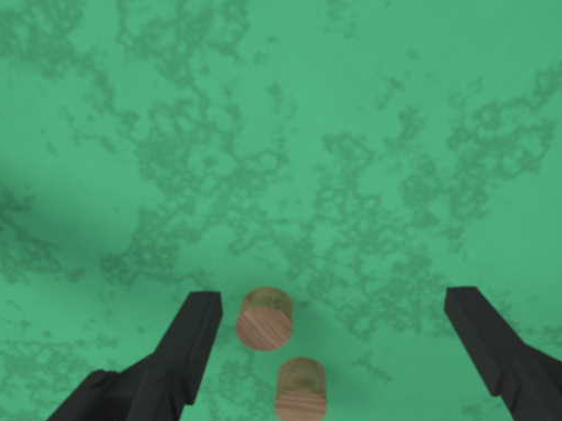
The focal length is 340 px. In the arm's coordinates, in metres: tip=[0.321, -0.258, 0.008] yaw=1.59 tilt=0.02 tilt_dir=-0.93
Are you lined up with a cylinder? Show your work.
Cylinder: pixel (264, 319)
Spot straight below the gripper: (325, 196)
Error right in the picture ≈ -0.040 m
Error up in the picture ≈ -0.079 m
Picture right, in the arm's axes = (cos(yaw), sin(yaw)) = (cos(1.59), sin(1.59)) = (-0.019, 1.000)
Picture up, in the arm's axes = (-sin(yaw), cos(yaw)) = (-1.000, -0.019)
Move = error right × picture right + error up × picture up = -0.040 × (-0.019, 1.000) + (-0.079) × (-1.000, -0.019) = (0.080, -0.038) m
Goal = tip + move = (0.321, -0.258) + (0.080, -0.038) = (0.401, -0.296) m
Distance to move = √(0.080² + (-0.038)²) = 0.089 m
Lined up (within 0.02 m)? 0.089 ≥ 0.02, so no
